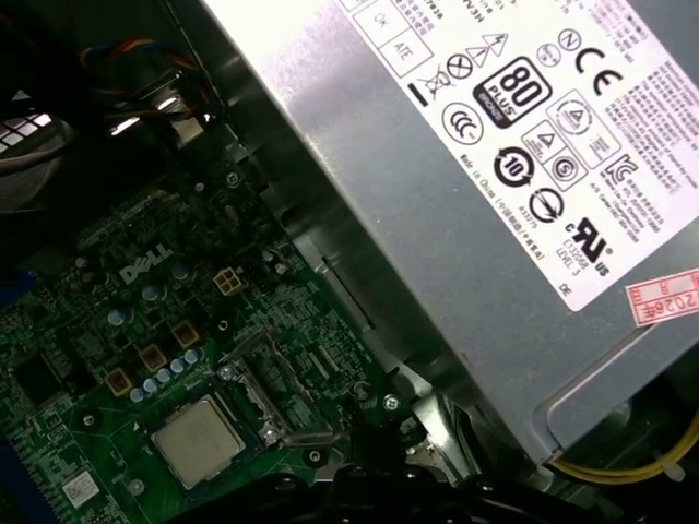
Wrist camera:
[INFO] depth to pixel [618, 306] (m): 0.070
[INFO] pixel [483, 158] depth estimate (m): 0.072
[INFO] distance camera to pixel [285, 145] (m): 0.092
[INFO] est. distance pixel [618, 306] to pixel [451, 404] (m): 0.150
